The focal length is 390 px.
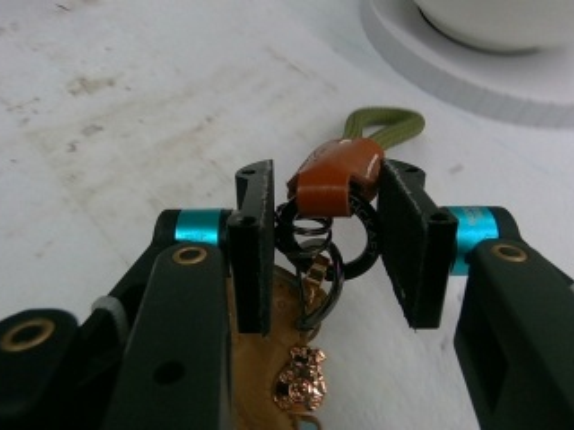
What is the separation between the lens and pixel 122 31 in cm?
21.2

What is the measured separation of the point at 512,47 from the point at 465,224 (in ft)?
0.470

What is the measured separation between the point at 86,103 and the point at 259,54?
88 millimetres

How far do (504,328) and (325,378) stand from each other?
7.3 centimetres

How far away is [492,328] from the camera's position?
66 millimetres

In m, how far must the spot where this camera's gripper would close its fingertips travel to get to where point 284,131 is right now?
0.079

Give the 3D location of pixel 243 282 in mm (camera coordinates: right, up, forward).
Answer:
(-9, -14, 84)

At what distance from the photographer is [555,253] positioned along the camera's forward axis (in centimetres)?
14.7

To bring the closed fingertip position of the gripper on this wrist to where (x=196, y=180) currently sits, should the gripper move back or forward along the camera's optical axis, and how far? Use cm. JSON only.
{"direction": "forward", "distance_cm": 4.8}

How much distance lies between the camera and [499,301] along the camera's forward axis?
62 mm

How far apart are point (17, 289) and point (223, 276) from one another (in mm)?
104

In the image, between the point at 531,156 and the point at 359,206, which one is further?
the point at 531,156

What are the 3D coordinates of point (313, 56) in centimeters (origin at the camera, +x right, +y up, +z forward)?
(1.4, 8.4, 20.6)

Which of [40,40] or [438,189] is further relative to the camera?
[40,40]

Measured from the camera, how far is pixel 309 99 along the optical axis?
0.617 ft

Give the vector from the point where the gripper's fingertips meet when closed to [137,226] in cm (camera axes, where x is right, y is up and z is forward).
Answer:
(-6.8, 0.2, 3.6)

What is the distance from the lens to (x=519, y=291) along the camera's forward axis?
0.062 metres

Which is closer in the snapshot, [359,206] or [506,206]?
[359,206]

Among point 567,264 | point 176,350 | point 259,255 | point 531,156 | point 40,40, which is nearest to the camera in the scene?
point 176,350

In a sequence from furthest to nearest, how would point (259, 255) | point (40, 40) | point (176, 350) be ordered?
point (40, 40)
point (259, 255)
point (176, 350)

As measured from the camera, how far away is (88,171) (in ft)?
0.527

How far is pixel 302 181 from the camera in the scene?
9.7 cm

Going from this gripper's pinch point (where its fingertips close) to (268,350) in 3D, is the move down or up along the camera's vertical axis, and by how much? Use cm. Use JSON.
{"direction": "down", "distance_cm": 2.8}

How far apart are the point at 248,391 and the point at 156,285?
1.80 inches

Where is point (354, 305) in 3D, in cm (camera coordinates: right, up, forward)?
(2.3, -3.1, 13.4)

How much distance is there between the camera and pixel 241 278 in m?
0.084

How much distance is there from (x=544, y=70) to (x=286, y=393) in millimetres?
194
